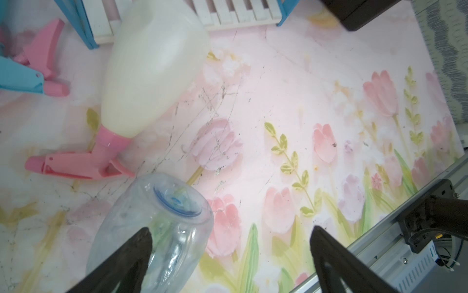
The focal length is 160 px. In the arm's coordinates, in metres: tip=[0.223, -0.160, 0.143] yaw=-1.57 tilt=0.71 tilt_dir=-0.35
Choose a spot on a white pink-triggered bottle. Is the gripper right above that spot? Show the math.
White pink-triggered bottle: at (161, 46)
Spot straight below the gripper: (203, 204)
Gap right in the image ≈ -0.052 m
Gap up in the image ≈ 0.139 m
Image right, in the arm's axes = (cos(yaw), sin(yaw)) = (cos(-1.57), sin(-1.57)) = (0.001, -1.000)
Image up, in the arm's axes = (-sin(yaw), cos(yaw)) = (1.000, 0.001)
Move = gap right * image right + gap up * image up = -0.052 * (0.001, -1.000) + 0.139 * (1.000, 0.001) = (0.139, 0.052) m
Goal = tip + move = (0.223, -0.160) + (0.139, 0.052) = (0.362, -0.108) m
Length of the move = sqrt(0.139^2 + 0.052^2) = 0.148 m
Lined up (within 0.02 m)? 0.148 >= 0.02, so no
